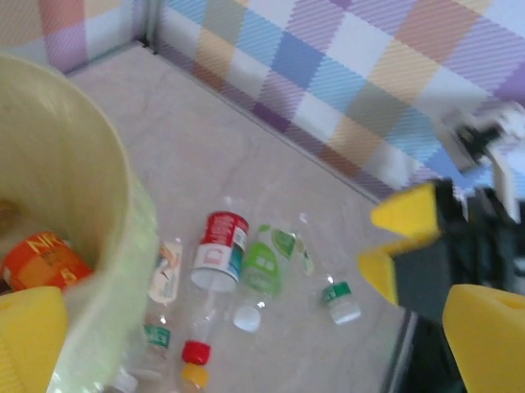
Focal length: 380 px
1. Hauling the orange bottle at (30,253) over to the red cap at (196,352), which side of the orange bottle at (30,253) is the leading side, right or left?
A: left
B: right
B
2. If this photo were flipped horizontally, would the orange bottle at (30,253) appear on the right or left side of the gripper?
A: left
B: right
B
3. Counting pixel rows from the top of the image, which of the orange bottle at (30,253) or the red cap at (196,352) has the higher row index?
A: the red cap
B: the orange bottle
A
